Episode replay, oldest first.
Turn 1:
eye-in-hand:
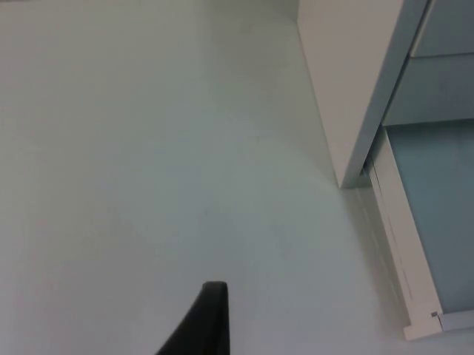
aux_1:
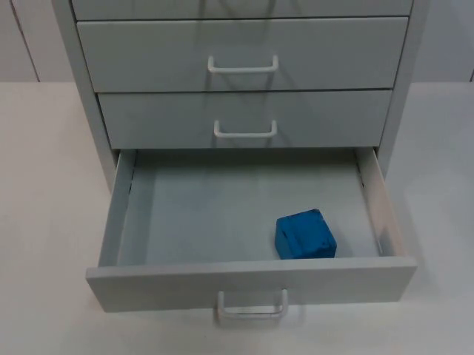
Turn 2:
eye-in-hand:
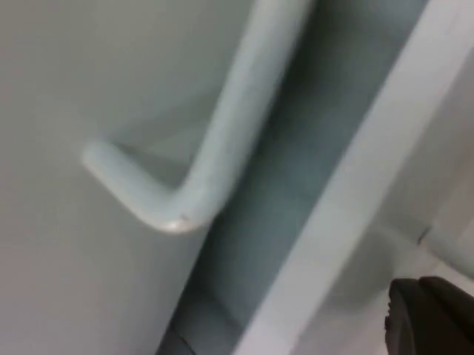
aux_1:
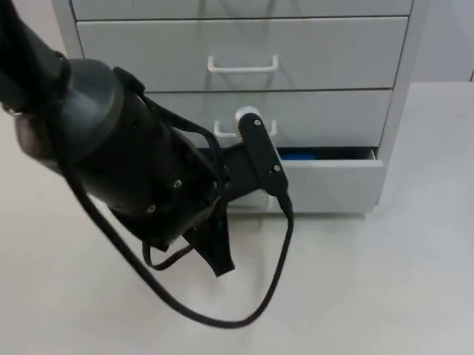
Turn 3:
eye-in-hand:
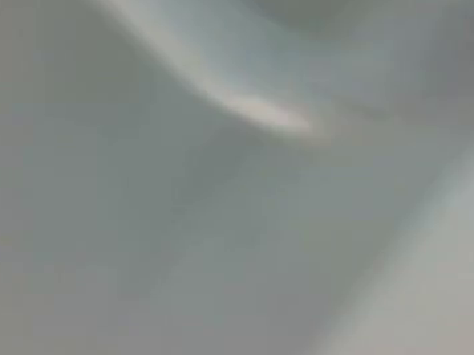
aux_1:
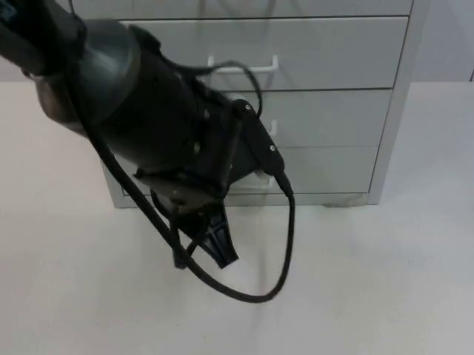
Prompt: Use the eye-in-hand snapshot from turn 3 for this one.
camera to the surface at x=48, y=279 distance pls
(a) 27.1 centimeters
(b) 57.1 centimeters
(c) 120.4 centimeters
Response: a

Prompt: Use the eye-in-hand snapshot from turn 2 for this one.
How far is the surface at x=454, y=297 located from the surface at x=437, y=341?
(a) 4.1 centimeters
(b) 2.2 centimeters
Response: b

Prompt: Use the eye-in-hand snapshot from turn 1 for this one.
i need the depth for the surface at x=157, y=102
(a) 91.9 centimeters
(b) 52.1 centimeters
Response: b

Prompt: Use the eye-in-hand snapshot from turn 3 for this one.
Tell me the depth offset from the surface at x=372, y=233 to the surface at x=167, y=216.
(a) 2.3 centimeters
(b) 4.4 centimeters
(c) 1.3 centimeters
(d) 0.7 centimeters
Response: b

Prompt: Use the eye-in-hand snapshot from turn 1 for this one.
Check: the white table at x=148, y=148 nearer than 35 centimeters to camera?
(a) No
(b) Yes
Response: a

